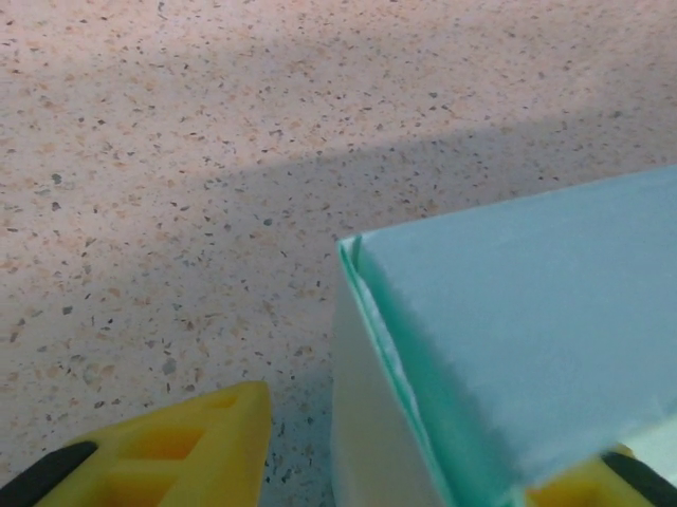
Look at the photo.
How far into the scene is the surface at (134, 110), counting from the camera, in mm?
about 171 millimetres

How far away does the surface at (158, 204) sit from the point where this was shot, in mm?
about 156 millimetres

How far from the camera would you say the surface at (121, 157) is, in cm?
about 16 centimetres

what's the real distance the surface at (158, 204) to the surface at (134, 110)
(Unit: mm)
about 47 millimetres

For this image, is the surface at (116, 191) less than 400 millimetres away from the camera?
yes

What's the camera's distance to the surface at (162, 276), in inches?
about 6 inches

